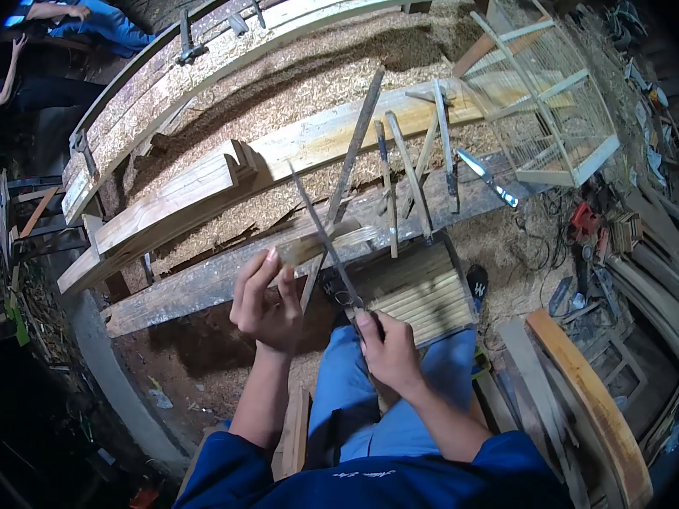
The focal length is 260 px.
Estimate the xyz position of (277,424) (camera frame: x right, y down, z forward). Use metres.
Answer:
(-0.095, 0.267, 0.337)

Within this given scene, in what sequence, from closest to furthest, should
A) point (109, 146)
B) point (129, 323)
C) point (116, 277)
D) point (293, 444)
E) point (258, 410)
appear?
point (258, 410)
point (109, 146)
point (129, 323)
point (116, 277)
point (293, 444)

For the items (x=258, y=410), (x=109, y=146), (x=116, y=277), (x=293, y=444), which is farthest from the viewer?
(x=293, y=444)

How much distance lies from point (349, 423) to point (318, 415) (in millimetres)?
104

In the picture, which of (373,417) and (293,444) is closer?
(373,417)

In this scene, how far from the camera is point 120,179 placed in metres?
1.211

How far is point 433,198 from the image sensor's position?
1.789 feet

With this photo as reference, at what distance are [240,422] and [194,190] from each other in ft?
1.447

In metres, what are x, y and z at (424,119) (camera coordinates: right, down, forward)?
(0.188, -0.296, 0.495)

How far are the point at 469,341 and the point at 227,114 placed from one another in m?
1.129

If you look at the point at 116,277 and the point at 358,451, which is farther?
the point at 116,277

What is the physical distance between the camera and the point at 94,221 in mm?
789

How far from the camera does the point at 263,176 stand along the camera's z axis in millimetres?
561

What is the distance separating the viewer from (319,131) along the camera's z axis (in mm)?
527

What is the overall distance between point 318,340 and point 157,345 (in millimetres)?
1265

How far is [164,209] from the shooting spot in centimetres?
47.8

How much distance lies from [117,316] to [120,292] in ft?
0.362

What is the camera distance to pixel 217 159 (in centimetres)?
44.7

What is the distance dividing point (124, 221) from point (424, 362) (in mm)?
936

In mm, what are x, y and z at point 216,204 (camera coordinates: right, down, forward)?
(-309, -127, 596)

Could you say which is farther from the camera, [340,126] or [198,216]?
[198,216]

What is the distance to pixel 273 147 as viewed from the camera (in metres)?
0.545

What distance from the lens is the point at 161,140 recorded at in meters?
0.904
